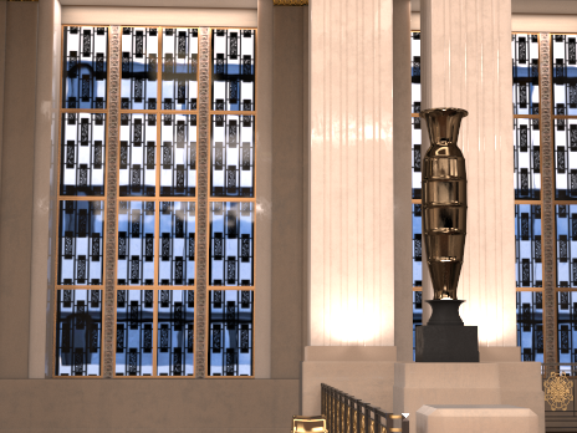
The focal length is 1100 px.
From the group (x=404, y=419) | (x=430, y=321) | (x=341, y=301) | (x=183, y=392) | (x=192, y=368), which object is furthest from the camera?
(x=192, y=368)

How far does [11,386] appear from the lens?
1526 cm

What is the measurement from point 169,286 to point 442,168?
9170mm

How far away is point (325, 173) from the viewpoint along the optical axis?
9269 millimetres

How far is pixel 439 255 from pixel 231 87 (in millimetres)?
9547

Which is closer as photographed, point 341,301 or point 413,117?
point 341,301

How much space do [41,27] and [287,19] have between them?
3626mm

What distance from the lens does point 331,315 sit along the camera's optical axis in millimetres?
9112

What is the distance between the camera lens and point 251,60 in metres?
16.9

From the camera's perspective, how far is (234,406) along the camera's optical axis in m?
15.3

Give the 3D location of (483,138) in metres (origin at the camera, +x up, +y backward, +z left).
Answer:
(0.66, -9.33, -1.66)

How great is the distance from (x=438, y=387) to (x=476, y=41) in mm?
3387

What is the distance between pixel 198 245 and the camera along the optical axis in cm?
1653

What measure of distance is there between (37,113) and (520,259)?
24.7 ft

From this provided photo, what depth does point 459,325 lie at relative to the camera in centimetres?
778

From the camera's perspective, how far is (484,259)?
9.20 m

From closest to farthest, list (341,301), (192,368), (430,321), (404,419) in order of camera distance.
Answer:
1. (404,419)
2. (430,321)
3. (341,301)
4. (192,368)

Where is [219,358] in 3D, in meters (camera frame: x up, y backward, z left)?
(-2.13, -16.35, 1.03)

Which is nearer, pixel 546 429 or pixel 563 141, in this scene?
pixel 546 429

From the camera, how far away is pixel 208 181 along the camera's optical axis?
54.7ft

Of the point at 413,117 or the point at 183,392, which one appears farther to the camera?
the point at 413,117

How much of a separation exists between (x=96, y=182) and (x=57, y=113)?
1174mm

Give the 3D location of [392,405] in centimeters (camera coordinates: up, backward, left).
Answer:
(-152, -874, -84)
